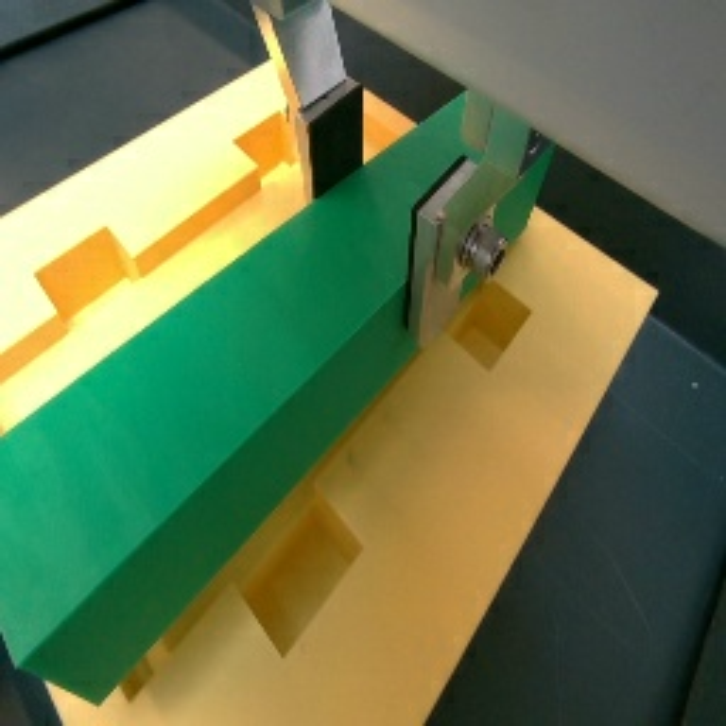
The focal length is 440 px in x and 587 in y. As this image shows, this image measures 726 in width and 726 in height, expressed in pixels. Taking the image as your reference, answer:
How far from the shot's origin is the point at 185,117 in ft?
0.78

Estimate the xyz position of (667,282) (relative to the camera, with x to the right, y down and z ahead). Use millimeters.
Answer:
(174, -34, 244)

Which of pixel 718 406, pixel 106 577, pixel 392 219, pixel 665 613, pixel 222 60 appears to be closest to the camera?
pixel 106 577

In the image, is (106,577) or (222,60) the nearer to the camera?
(106,577)

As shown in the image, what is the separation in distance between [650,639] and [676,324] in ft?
0.46

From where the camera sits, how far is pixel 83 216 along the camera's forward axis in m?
0.20

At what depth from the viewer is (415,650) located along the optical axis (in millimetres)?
122

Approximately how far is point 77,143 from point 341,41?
20.2 cm

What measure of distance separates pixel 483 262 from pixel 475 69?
0.04m

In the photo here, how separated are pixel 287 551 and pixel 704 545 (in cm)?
18.3

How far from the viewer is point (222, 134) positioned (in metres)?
0.23

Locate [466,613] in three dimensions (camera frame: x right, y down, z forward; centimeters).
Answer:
(3.2, 5.4, 12.7)

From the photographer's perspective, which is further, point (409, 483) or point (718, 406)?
point (718, 406)

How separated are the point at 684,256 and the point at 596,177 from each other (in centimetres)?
5.6

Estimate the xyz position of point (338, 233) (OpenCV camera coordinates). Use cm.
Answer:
(-0.5, -2.8, 13.0)

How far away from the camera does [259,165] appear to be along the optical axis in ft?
0.82

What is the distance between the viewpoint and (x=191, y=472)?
0.301ft

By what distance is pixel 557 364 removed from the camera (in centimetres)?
17.0

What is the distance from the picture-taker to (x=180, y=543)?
94 millimetres

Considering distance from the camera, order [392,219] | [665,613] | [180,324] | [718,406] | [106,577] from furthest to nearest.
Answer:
[718,406], [665,613], [392,219], [180,324], [106,577]

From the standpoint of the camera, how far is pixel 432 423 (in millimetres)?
156

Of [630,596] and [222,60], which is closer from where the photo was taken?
[630,596]

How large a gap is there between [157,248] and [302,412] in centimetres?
12.5
